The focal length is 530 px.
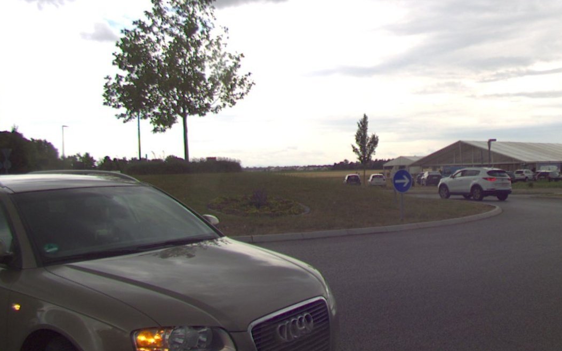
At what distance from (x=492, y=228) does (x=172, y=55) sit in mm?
13334

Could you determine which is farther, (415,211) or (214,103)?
(214,103)

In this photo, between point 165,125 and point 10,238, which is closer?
point 10,238

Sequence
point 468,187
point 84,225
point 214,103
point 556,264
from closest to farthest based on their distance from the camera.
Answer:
point 84,225
point 556,264
point 214,103
point 468,187

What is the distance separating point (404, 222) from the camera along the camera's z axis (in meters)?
12.9

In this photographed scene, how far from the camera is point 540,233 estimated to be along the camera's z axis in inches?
425

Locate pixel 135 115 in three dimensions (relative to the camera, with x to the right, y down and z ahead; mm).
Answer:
(-5941, -2444, 23398)

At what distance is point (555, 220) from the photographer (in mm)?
13491

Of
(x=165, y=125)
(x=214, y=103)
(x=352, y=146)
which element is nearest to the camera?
(x=165, y=125)

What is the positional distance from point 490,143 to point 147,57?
2357 cm

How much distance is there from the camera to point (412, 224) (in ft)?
39.1

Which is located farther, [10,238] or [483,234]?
[483,234]

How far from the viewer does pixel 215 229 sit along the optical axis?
4.32m

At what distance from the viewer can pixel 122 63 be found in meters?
22.3

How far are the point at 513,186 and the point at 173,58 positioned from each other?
16208mm

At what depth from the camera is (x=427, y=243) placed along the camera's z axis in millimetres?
9701

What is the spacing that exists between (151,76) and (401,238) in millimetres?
12638

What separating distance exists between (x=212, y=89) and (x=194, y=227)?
55.8ft

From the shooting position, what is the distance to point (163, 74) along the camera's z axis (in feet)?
71.8

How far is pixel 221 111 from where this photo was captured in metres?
23.5

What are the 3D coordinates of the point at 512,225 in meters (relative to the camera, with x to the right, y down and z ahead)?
(5.74, 1.20, 12.51)

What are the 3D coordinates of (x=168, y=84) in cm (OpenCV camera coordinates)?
(-383, -311, 1941)

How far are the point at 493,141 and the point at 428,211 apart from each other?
22.2m
